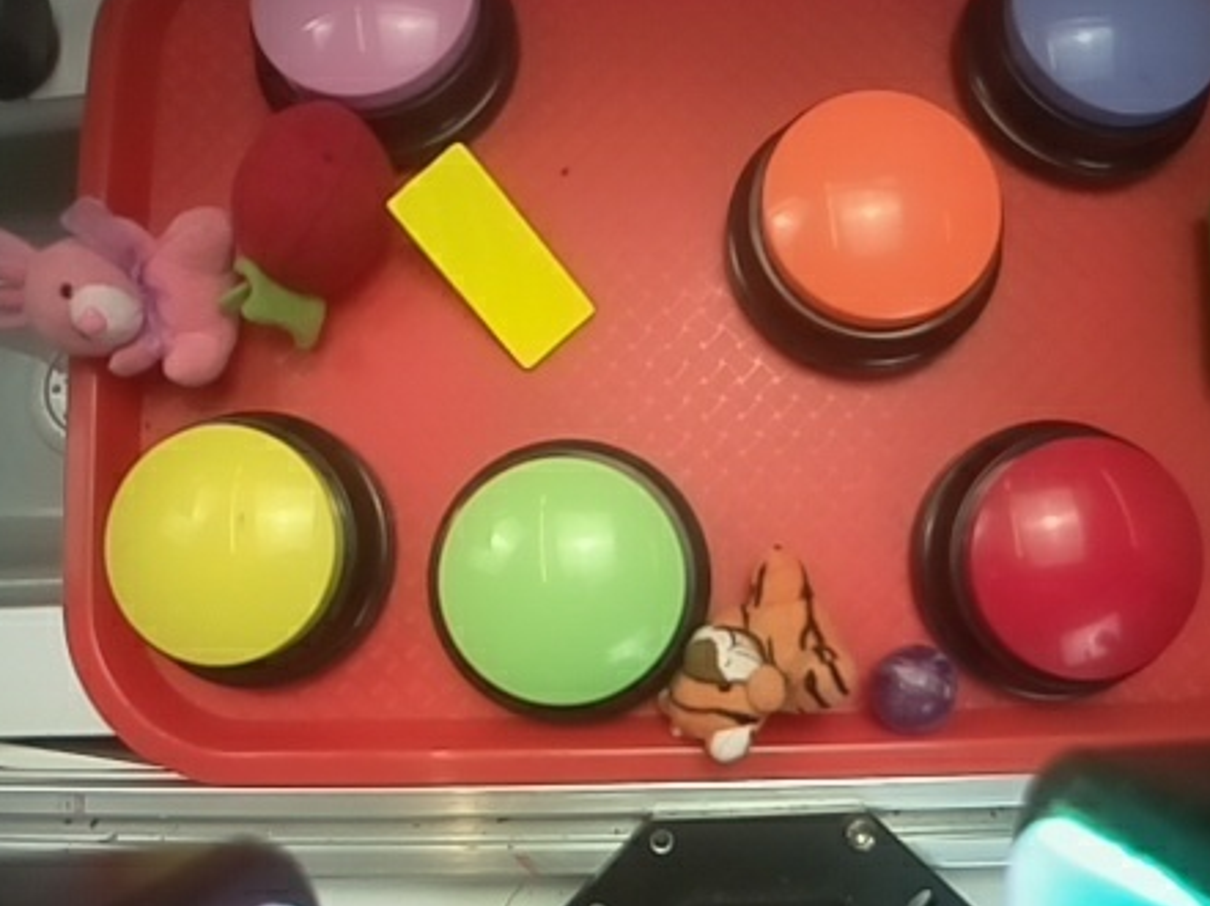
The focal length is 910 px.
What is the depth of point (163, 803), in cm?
28.5
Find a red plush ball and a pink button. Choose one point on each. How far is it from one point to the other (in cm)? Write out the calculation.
Red plush ball: pixel (311, 193), depth ≈ 25.5 cm
Pink button: pixel (374, 6), depth ≈ 26.1 cm
Difference in the image plane ≈ 6.2 cm
Depth difference = 26.1 − 25.5 = 0.6 cm
Straight-line distance = √(difference in the image plane² + depth difference²) = √(6.2² + 0.6²) = 6.2 cm
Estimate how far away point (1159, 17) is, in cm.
27.3
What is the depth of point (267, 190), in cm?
25.4
